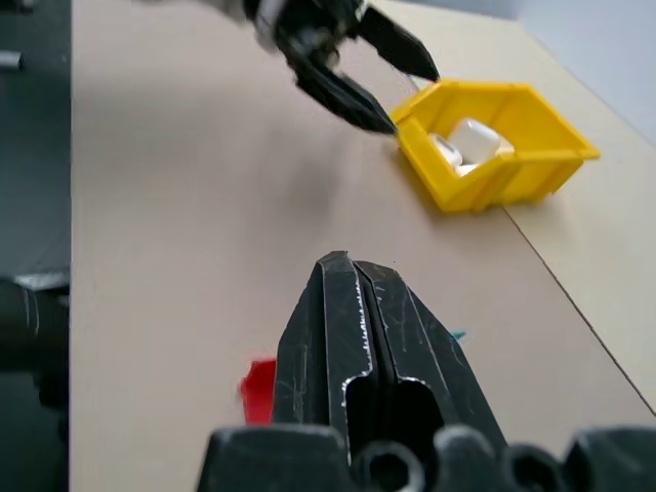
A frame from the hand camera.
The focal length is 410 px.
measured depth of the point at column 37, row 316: 42.7 cm
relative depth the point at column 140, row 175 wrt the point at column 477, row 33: -42.5 cm
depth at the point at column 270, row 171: 35.7 cm
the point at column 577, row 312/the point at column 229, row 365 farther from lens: the point at column 577, row 312
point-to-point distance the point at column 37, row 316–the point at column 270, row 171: 30.3 cm
